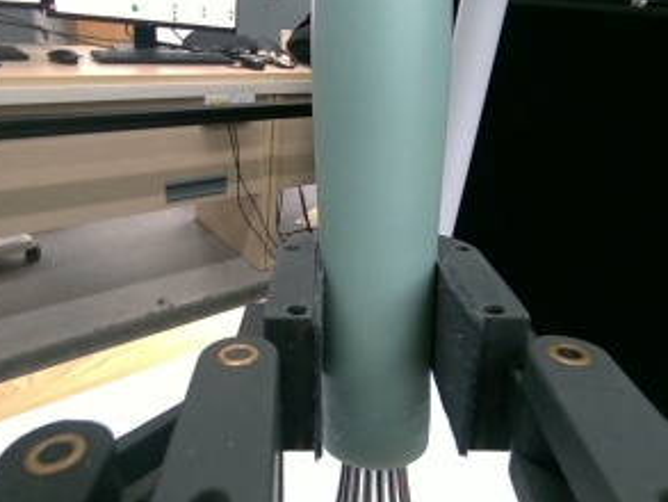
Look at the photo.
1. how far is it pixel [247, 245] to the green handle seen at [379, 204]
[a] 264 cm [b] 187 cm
[b]
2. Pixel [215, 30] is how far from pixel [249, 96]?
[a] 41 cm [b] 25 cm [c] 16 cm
[a]
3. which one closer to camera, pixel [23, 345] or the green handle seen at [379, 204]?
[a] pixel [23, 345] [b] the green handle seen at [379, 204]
[b]
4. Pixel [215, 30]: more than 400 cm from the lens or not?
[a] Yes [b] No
[b]
